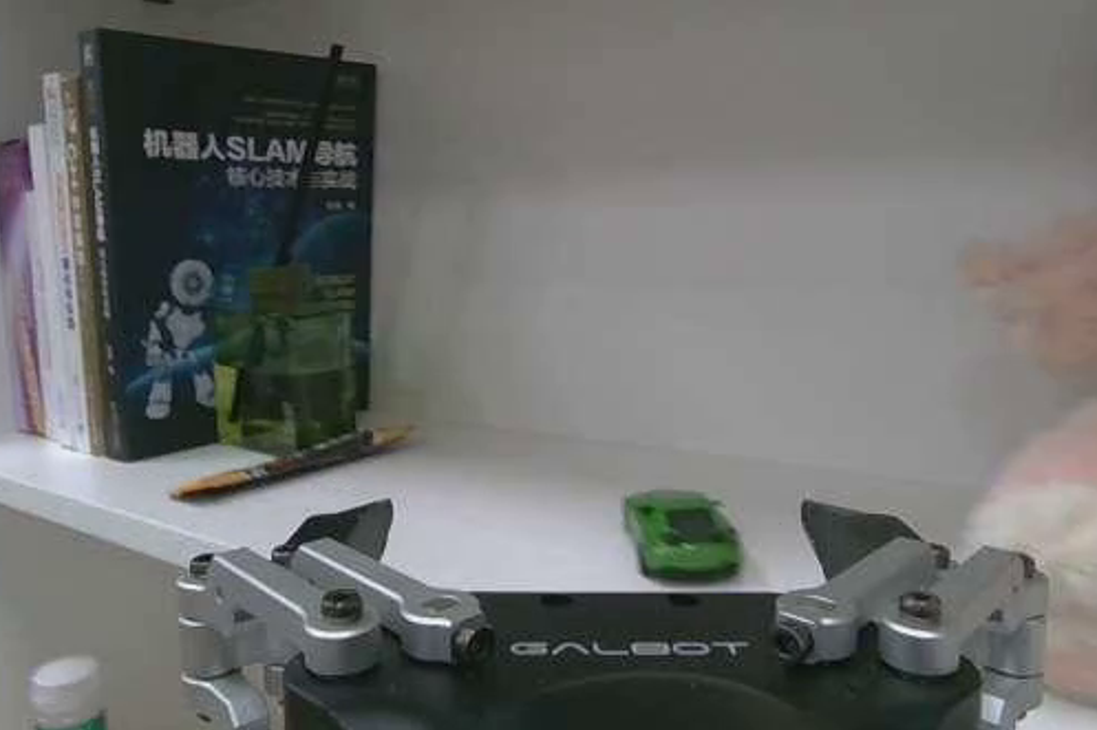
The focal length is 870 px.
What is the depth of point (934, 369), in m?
0.42
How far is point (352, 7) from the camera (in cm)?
62.2
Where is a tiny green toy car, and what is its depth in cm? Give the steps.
Location: (683, 532)
Opposite edges: (630, 535), (736, 535)
Span in pixels = 736 - 630 = 106 px
Actual span ≈ 4.1 cm
Depth = focal length * actual span / span in pixels = 870 * 4.1 / 106 = 33.7 cm
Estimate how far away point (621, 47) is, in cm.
50.1
